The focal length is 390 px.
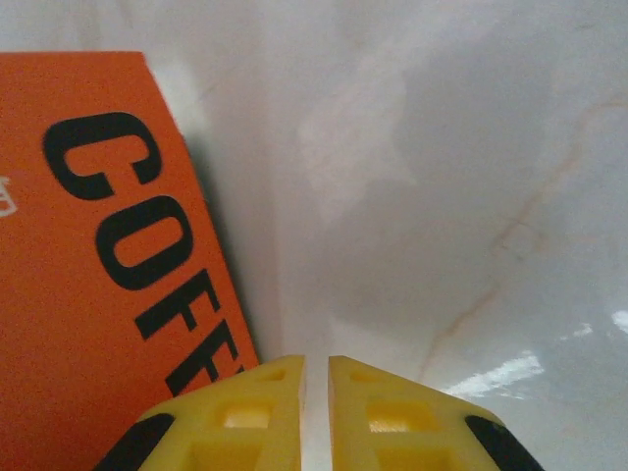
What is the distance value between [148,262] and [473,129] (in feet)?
0.252

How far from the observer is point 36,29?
0.363 ft

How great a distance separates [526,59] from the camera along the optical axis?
0.074 m

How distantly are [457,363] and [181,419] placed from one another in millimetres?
70

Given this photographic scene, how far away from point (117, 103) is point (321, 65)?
46 mm

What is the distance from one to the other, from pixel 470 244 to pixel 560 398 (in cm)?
4.5

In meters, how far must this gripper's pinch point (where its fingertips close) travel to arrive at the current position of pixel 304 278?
0.026

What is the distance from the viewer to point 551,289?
86 millimetres

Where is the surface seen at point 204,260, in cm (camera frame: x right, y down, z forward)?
(-2.8, 0.7, 10.2)

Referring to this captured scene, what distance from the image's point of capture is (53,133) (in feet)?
0.235

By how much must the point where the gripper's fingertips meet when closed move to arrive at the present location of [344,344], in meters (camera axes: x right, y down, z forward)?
(0.008, -0.003, 0.015)

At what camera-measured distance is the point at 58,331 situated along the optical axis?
2.76 inches

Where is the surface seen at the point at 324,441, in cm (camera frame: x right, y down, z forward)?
(0.4, 6.6, 12.3)

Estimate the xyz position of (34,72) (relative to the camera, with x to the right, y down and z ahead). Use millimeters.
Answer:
(-51, -30, 70)

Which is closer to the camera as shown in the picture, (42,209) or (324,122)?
(42,209)

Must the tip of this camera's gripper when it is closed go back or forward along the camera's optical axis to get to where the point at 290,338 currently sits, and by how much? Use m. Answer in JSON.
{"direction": "forward", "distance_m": 0.021}

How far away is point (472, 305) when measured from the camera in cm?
9.3

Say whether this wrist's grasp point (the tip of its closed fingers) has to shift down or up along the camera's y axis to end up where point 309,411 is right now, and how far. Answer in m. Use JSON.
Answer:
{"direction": "down", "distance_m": 0.022}

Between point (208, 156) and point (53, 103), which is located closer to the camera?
point (53, 103)

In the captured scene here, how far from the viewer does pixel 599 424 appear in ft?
0.300

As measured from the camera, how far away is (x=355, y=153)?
91 mm

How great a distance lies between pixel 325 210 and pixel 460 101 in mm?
40

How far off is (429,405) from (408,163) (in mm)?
51

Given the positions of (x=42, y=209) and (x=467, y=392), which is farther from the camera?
(x=467, y=392)

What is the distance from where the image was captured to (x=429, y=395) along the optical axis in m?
0.070
